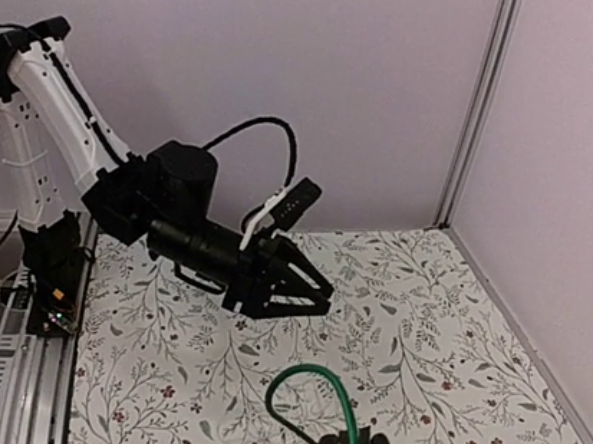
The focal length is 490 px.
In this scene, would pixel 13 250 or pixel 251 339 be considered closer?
pixel 251 339

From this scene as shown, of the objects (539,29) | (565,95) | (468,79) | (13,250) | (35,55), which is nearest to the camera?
(35,55)

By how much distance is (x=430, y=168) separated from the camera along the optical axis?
100.1cm

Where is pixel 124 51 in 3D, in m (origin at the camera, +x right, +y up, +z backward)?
(-0.293, 0.280, -0.751)

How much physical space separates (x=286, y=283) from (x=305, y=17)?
0.49 meters

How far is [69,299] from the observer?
674mm

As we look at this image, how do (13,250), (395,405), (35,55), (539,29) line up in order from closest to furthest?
(35,55)
(395,405)
(539,29)
(13,250)

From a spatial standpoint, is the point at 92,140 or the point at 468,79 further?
the point at 468,79

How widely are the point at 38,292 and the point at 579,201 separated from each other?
84.9 centimetres

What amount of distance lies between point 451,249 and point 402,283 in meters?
0.17

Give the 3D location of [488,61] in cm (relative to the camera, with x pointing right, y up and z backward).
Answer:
(36.8, 31.1, -85.8)

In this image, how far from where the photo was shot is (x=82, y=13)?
0.70 m

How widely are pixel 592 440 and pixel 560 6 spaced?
0.70 m

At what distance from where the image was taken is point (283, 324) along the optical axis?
2.456 ft

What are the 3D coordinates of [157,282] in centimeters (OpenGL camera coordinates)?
(-23.2, -10.0, -79.0)

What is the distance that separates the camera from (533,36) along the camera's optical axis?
74.9 cm

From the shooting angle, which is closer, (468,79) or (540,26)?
(540,26)

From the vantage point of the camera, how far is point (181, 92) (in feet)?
2.67

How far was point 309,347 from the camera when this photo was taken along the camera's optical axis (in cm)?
71.8

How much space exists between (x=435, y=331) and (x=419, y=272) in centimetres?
15.0

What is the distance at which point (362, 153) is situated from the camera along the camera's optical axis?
37.45 inches

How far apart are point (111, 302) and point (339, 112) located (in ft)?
1.71

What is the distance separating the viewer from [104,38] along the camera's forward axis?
0.73 m
